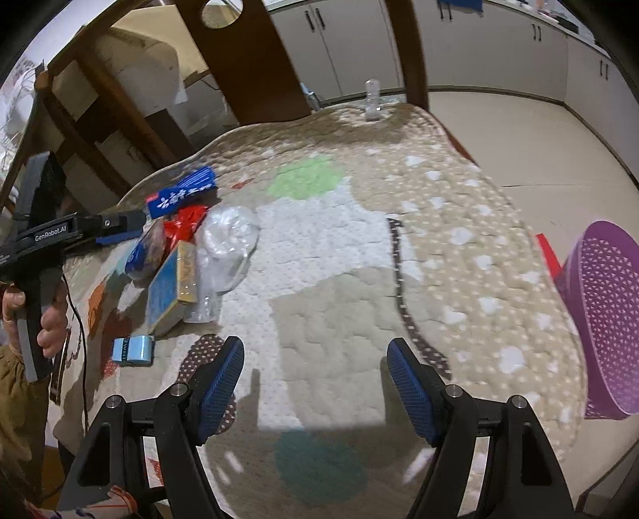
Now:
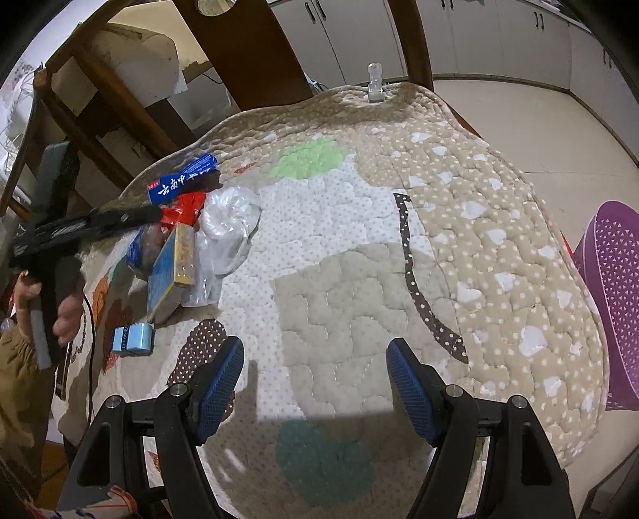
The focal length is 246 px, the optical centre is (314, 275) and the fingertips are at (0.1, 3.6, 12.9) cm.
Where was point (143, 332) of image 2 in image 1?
[144, 343]
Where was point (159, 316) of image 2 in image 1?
[160, 329]
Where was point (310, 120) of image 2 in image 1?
[307, 138]
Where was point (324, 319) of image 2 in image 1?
[320, 337]
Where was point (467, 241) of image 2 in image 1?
[455, 267]
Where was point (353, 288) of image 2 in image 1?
[347, 309]
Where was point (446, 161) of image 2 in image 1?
[438, 186]
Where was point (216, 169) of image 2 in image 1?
[215, 185]
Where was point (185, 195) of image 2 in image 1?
[184, 209]
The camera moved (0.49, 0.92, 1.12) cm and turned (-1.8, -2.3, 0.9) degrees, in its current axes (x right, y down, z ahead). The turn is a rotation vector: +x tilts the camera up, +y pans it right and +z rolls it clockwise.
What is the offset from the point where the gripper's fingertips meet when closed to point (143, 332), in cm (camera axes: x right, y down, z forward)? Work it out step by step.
Match in image 1: (144, 343)
Lens distortion: noticeable, but triangulation still works here
With the camera's turn undone = (144, 343) rotated by (1.8, 2.3, -0.9) degrees = (160, 336)
Parallax in x = 160 − 143 = 17 px
Pixels from centre = 160 − 314 = -154 px
Depth = (focal length × move right − pixels from centre × move ahead) / parallax = (246 × 0.49 − (-154) × 1.12) / 17 = (120.54 − (-172.48)) / 17 = 293.02 / 17 = 17.2 cm
Right of the camera ≈ -14.8 cm
Down from the camera ≈ 4.9 cm
From the fingertips = (right, down, depth) − fingertips = (-14.8, 4.9, 17.2) − (0.1, 3.6, 12.9) = (-14.9, 1.3, 4.3) cm
Between the fingers? no
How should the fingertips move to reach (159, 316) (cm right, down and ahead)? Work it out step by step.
Match in image 1: (160, 329)
Lens distortion: noticeable, but triangulation still works here
With the camera's turn undone = (160, 329) rotated by (1.8, 2.3, -0.9) degrees = (175, 322)
Parallax in x = 175 − 159 = 16 px
Pixels from centre = 175 − 314 = -139 px
Depth = (focal length × move right − pixels from centre × move ahead) / parallax = (246 × 0.49 − (-139) × 1.12) / 16 = (120.54 − (-155.68)) / 16 = 276.22 / 16 = 17.3 cm
Right of the camera ≈ -12.8 cm
Down from the camera ≈ 3.4 cm
From the fingertips = (right, down, depth) − fingertips = (-12.8, 3.4, 17.3) − (0.1, 3.6, 12.9) = (-12.9, -0.2, 4.4) cm
Between the fingers? no
